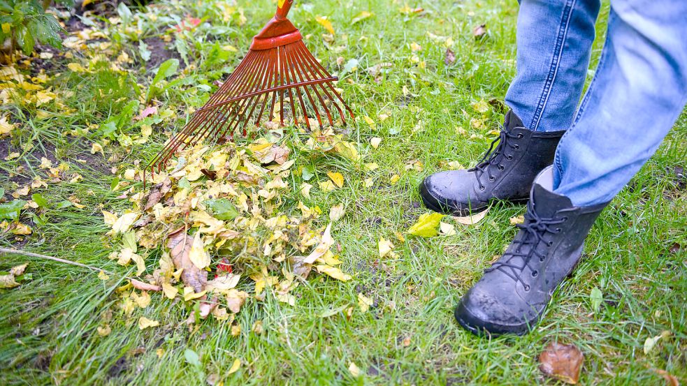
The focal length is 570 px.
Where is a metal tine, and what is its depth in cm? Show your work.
Location: (200, 114)
Edge pixels: (168, 159), (251, 56)
Span in the image = √((251 − 168)² + (159 − 56)²) = 132 px
Real span ≈ 30.9 cm
Distance = focal length × real span ÷ span in the image = 570 × 30.9 ÷ 132 = 133.4 cm
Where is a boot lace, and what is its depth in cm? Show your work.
Location: (528, 239)
Edge pixels: (509, 276), (546, 218)
Span in the image = √((546 − 509)² + (276 − 218)²) = 69 px
Real span ≈ 12.3 cm
Distance = focal length × real span ÷ span in the image = 570 × 12.3 ÷ 69 = 101.6 cm
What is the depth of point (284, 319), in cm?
100.4
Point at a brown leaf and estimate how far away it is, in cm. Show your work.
Location: (184, 261)
Edge pixels: (173, 232), (200, 291)
Span in the image = √((200 − 173)² + (291 − 232)²) = 65 px
Real span ≈ 12.2 cm
Distance = focal length × real span ÷ span in the image = 570 × 12.2 ÷ 65 = 107.0 cm
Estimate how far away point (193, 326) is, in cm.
100.3
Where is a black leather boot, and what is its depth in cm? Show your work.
Location: (529, 264)
Edge pixels: (481, 333), (571, 203)
Span in the image = √((571 − 481)² + (333 − 203)²) = 158 px
Real span ≈ 27.6 cm
Distance = focal length × real span ÷ span in the image = 570 × 27.6 ÷ 158 = 99.6 cm
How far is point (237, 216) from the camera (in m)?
1.136
